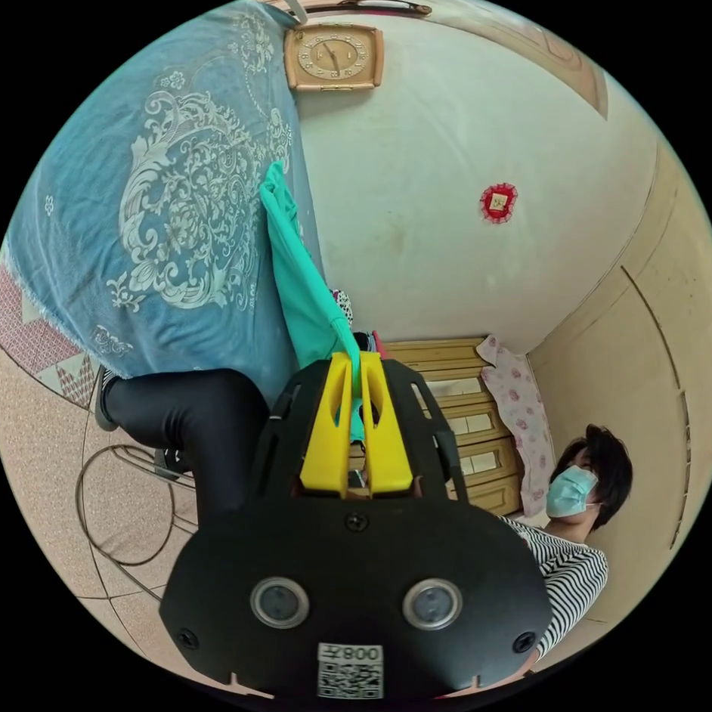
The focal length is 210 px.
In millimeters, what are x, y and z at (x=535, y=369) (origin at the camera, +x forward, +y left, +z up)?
(3615, -3885, -276)

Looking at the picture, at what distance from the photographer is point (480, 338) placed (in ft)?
10.340

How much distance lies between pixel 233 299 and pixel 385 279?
192.8 cm

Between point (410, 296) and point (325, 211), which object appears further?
point (410, 296)

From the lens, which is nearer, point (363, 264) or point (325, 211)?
point (325, 211)

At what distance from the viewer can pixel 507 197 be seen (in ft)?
4.129

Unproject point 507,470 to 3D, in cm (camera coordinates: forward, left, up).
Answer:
(227.2, -214.2, -159.9)

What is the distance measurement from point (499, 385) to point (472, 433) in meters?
0.851

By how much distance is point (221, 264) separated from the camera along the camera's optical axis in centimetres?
42.8

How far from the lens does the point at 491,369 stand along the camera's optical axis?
2846mm

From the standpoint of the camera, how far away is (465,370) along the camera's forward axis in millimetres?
2903

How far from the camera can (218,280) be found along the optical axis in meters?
0.415

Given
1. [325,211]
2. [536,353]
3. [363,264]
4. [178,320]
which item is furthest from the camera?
[536,353]

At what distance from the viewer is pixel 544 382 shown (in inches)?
129.42

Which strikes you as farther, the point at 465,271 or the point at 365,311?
the point at 365,311

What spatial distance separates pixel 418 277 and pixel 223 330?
212.8 centimetres

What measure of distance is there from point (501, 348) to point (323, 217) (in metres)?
3.245

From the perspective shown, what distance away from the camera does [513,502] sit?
206.7 centimetres

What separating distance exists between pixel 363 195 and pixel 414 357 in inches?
88.17

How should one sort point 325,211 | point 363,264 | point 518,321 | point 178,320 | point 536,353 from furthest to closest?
point 536,353
point 518,321
point 363,264
point 325,211
point 178,320

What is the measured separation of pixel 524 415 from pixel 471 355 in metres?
1.236

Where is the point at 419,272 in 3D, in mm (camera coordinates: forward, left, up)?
(2098, -665, 885)

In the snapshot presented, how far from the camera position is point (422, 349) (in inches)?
121.93
